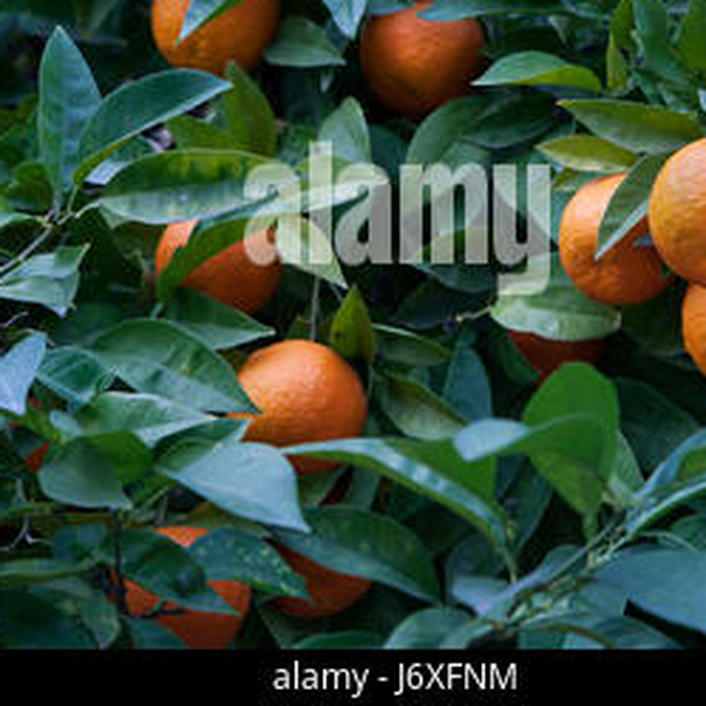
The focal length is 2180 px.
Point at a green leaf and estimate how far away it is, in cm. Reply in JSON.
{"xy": [421, 477], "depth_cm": 85.6}
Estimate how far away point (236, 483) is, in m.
0.886
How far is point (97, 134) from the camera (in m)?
1.009
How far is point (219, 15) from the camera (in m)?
1.124
